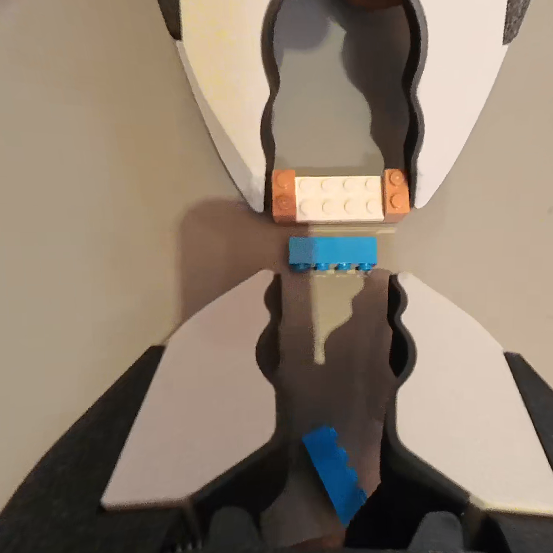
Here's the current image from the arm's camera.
Find the distance between the point at (448, 163) and the camera. Report lengths in mm.

~129mm.

Tell me how far into the scene the point at (342, 411) sits, measured from the camera. Report lengths in mm.

~145mm.

The point at (448, 163) to the point at (380, 373), how far? Report lengths in mm.

~78mm.

